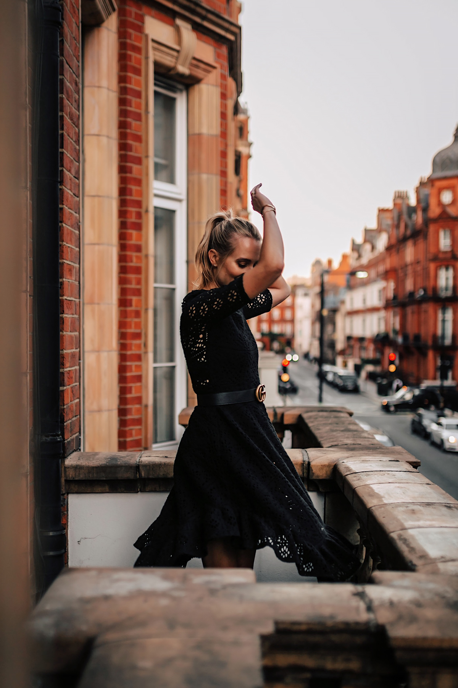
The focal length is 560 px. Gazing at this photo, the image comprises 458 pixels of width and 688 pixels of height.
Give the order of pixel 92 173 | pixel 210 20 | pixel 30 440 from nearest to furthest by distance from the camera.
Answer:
pixel 30 440 → pixel 92 173 → pixel 210 20

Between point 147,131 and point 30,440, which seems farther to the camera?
point 147,131

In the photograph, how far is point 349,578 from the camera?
2.17 meters

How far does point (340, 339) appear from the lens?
2950 inches

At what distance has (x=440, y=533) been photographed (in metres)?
1.83

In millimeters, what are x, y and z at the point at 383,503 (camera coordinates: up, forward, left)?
(-603, 2127, -583)

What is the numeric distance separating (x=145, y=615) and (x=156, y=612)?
3 cm

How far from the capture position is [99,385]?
416 cm

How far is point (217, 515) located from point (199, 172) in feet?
13.4

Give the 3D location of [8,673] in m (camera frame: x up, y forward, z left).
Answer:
(-0.71, 1.22, 0.48)

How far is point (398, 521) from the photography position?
1.94m

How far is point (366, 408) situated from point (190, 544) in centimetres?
3564

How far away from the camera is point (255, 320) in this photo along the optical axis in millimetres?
31188

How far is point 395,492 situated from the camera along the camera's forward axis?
89.7 inches

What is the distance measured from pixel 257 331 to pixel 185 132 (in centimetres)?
3395

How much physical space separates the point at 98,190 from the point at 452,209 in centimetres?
4239

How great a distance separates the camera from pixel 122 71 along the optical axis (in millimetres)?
4477

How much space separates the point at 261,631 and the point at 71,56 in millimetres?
2926

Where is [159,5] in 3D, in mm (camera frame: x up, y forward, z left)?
(2862, 4777, 587)

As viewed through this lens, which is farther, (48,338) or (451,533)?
(48,338)

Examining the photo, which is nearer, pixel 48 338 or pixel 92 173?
pixel 48 338

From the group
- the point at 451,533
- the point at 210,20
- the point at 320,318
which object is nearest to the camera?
the point at 451,533

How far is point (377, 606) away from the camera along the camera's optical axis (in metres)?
1.37
